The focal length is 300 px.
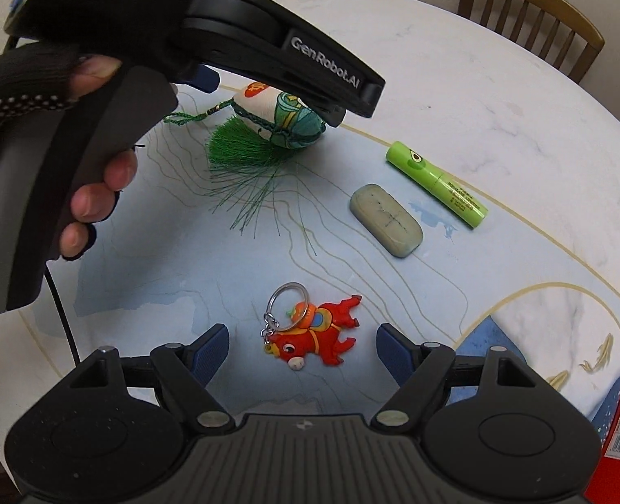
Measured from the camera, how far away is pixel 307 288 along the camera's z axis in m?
0.18

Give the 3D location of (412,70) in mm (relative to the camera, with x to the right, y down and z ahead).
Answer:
(101, -177, 249)

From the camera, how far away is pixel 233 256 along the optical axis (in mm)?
191

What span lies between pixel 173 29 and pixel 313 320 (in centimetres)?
15.2

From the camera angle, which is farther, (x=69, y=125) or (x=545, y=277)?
(x=545, y=277)

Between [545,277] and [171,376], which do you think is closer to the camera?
[171,376]

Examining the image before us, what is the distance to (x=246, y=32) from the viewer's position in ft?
0.24

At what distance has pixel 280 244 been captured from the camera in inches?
7.58

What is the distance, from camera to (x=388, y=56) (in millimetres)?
257

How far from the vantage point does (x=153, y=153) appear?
0.23m

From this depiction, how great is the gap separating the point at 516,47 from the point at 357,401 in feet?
1.51

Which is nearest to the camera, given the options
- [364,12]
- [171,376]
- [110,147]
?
[171,376]

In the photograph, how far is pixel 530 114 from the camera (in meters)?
0.23

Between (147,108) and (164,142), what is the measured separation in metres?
0.14

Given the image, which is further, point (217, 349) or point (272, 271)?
point (272, 271)

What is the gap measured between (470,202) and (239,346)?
17.1 cm

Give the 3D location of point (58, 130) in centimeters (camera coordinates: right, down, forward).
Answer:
(-8.5, -4.2, 7.1)

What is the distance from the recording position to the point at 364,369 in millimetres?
164

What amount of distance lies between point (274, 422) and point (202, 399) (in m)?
0.02

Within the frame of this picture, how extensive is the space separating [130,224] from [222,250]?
84 millimetres

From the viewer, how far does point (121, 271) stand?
0.630ft

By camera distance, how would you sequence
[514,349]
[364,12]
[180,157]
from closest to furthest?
[514,349], [180,157], [364,12]

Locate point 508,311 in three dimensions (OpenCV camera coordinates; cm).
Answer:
(13.2, 3.9, 16.9)
